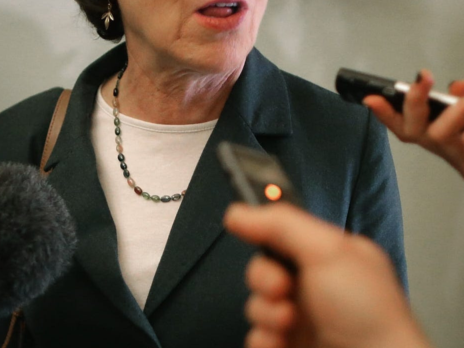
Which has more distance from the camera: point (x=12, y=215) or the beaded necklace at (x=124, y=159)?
The beaded necklace at (x=124, y=159)
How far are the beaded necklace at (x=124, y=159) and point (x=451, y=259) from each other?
62.1 cm
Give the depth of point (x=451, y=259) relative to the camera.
128.4 cm
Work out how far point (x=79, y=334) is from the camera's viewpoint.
77.7 cm
